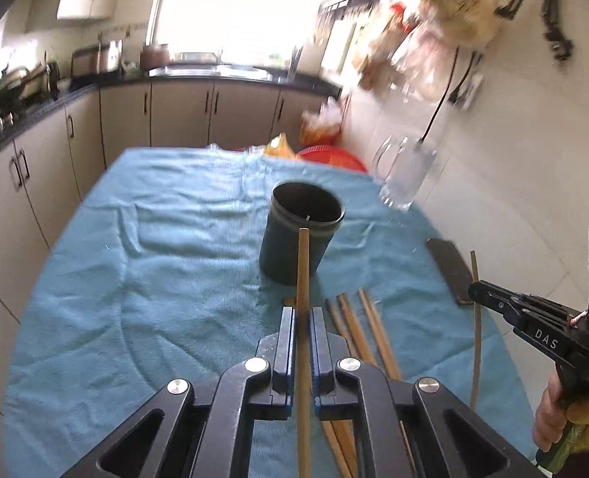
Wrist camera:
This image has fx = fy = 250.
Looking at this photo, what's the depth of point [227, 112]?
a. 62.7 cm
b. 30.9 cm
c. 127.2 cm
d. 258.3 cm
c
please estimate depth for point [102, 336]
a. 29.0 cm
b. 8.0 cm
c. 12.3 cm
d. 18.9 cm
d
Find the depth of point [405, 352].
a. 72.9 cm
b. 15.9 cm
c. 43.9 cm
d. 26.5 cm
d
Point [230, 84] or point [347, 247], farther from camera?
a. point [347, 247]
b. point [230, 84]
b
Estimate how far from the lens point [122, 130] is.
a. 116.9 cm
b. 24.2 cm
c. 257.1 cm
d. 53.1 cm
a
